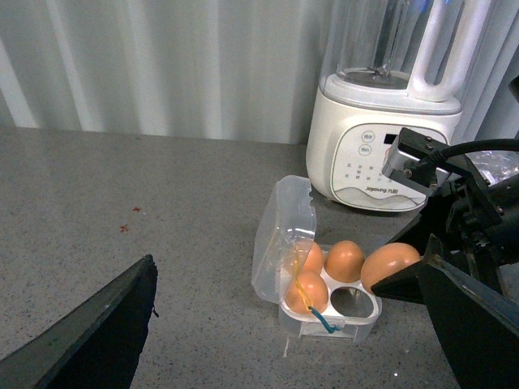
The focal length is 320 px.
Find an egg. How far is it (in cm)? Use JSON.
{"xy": [393, 257], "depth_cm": 27.2}
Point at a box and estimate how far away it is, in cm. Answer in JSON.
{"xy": [289, 222], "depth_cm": 23.8}
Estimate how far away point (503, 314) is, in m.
0.07
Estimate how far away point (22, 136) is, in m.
0.72
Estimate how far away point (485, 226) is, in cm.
21.5
